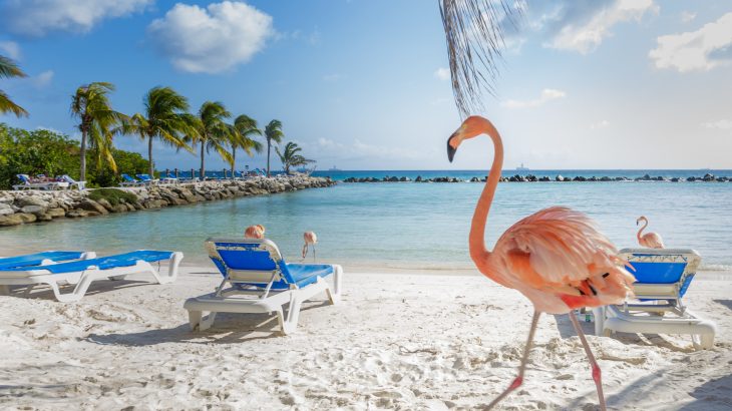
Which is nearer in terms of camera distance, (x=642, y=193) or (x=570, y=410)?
(x=570, y=410)

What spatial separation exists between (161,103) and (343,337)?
29.0 metres

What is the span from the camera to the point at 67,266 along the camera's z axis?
6.14 meters

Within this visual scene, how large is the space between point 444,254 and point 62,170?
2366cm

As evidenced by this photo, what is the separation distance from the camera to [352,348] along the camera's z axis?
4.14 metres

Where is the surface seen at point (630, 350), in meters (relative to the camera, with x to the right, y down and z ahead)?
(2.22, 1.22, 3.89)

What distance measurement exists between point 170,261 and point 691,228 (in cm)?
1676

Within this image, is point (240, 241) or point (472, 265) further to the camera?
point (472, 265)

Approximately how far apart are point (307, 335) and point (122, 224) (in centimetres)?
1572

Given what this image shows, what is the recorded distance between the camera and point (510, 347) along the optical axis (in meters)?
4.01

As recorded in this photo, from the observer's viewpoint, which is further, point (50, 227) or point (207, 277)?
point (50, 227)

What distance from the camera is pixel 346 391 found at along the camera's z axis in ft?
10.5

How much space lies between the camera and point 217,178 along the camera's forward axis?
155 feet

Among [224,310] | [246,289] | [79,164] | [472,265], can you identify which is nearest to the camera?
[224,310]

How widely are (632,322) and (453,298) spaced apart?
241cm

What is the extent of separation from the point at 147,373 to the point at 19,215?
59.6 ft

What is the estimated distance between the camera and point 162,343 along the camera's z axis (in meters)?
4.42

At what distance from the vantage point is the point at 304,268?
19.6 feet

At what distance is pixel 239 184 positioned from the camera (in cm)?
3925

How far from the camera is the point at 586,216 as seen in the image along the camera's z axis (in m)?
1.98

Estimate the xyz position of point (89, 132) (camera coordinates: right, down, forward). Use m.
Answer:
(-14.60, -3.84, 24.44)

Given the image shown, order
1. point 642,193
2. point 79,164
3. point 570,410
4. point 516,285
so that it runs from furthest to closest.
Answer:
point 642,193
point 79,164
point 570,410
point 516,285

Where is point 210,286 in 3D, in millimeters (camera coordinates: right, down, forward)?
(-2383, 1234, 7066)
